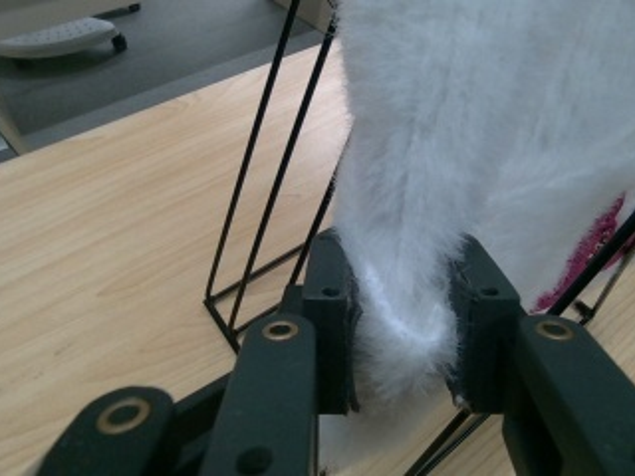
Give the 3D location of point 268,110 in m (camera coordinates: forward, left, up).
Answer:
(0.413, 0.045, 0.122)

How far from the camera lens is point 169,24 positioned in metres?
1.799

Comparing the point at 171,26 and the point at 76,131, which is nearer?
the point at 76,131

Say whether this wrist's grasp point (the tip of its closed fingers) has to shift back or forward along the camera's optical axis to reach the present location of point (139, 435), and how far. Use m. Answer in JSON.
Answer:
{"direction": "back", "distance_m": 0.059}

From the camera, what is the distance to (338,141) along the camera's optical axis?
378 mm

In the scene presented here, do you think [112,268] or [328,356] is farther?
[112,268]

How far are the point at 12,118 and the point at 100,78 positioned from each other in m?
0.304

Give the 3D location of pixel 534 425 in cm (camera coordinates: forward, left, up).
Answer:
(6.4, -3.4, -2.9)

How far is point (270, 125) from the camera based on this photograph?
0.397 metres

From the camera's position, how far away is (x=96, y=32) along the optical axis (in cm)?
157.1

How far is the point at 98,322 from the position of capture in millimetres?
281

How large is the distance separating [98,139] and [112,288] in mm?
167

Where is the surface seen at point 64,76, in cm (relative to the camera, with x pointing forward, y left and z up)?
(158.8, 89.8, 57.7)

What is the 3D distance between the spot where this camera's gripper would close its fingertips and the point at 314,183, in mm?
241

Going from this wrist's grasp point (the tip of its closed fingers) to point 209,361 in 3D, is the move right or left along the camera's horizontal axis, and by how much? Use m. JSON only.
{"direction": "left", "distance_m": 0.081}

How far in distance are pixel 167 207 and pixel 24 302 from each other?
0.364ft

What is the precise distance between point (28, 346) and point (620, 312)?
1.213ft

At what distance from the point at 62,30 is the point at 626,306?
1848mm

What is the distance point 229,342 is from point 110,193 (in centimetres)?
17.3

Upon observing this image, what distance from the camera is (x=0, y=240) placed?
0.327 meters

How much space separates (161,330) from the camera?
275mm

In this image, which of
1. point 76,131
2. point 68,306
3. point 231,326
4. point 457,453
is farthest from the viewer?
point 76,131

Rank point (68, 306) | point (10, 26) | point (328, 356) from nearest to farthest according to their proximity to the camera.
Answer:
1. point (328, 356)
2. point (68, 306)
3. point (10, 26)

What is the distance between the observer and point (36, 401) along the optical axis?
0.252 meters

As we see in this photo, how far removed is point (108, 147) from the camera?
38.8 centimetres

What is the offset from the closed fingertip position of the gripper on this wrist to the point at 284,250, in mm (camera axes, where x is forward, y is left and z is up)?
(194, 40, -2)

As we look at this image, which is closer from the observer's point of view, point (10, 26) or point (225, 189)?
point (225, 189)
